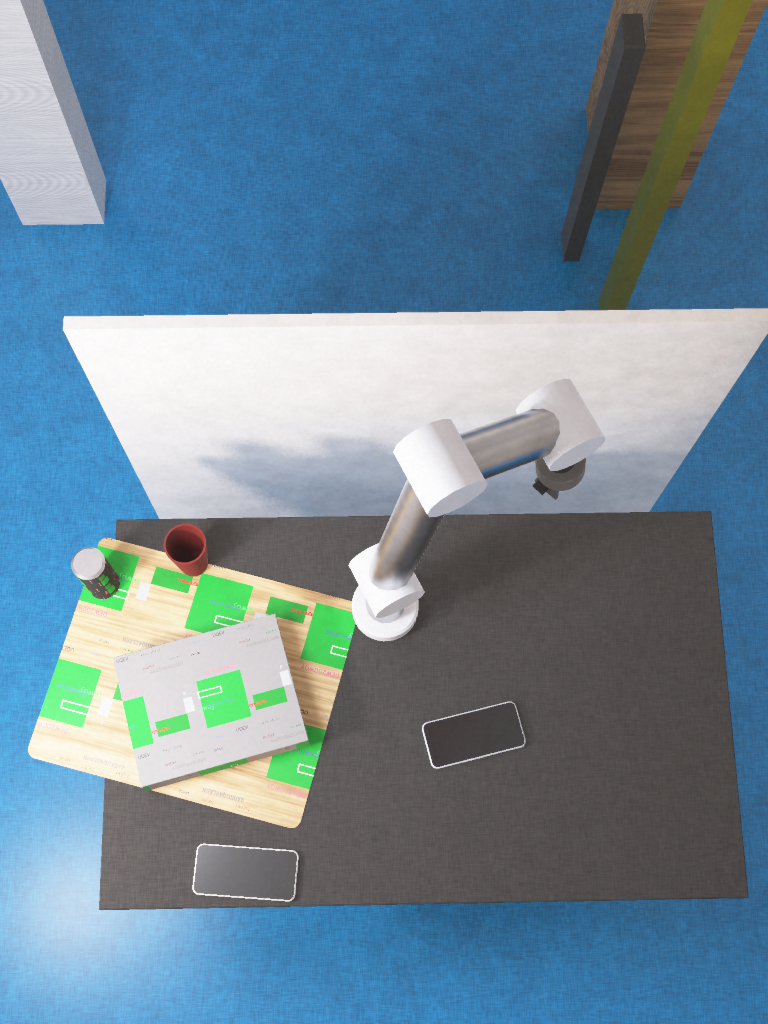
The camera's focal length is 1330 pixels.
The estimated depth of the can @ (95, 572) from the camera is 2.05 m.
The z-distance from the camera to the cup @ (187, 549) is 2.19 m.
The straight-line distance between the box @ (210, 702) and the spot at (190, 505) is 0.69 m.
Seen from the camera, the box @ (210, 702) lies at a depth of 2.07 m.
The distance from the camera to the spot at (393, 349) is 1.97 m.
The straight-line distance between the phone @ (473, 735) and the can @ (95, 572) is 0.65 m.
Of the spot at (524, 481) and the spot at (98, 570), nearest the camera position is the spot at (98, 570).
